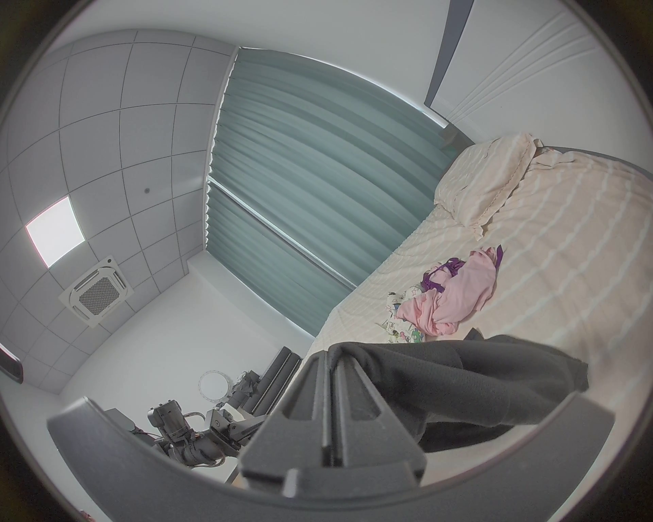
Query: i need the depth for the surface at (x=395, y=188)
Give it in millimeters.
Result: Roughly 1400 mm from the viewpoint.
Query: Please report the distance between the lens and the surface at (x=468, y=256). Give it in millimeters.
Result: Roughly 470 mm.
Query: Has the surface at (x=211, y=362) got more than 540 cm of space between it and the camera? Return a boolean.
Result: false
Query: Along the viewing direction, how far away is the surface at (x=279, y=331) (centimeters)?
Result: About 289.0 cm.
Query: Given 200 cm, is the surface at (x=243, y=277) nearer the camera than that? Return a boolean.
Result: false
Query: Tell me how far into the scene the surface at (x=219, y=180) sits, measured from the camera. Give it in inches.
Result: Close to 82.9 in.
